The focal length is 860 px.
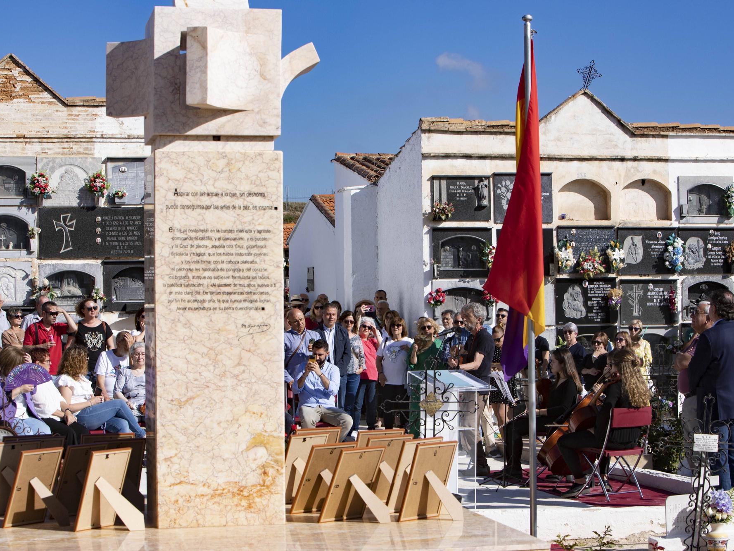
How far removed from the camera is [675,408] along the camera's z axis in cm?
921

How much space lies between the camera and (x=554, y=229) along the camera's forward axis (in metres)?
14.1

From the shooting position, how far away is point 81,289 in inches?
521

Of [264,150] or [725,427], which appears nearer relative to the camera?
[264,150]

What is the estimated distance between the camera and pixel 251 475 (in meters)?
4.72

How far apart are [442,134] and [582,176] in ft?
8.27

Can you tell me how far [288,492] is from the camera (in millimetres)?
5232

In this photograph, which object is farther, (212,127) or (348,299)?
(348,299)

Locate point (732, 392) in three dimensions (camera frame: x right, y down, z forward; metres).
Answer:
(2.83, 0.90, 6.64)

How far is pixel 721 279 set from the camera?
14.6m

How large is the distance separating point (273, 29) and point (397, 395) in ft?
19.1

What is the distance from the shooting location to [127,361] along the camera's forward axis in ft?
29.2

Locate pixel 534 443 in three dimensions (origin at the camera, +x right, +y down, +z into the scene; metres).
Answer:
(1.15, 1.15, 5.89)

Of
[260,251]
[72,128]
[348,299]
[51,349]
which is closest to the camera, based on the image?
[260,251]

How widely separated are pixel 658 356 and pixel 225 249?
1113 centimetres

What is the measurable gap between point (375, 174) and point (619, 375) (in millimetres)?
10136

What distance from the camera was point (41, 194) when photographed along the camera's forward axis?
42.7ft

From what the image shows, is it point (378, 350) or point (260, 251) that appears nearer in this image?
point (260, 251)

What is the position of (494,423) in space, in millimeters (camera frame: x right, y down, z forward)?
(1612, 1867, 10846)

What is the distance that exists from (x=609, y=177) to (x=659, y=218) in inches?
46.3

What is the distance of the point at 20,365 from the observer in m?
7.81

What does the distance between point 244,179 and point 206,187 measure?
0.22 m

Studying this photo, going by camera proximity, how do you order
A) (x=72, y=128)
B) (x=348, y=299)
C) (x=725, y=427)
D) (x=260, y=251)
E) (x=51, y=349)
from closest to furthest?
1. (x=260, y=251)
2. (x=725, y=427)
3. (x=51, y=349)
4. (x=72, y=128)
5. (x=348, y=299)
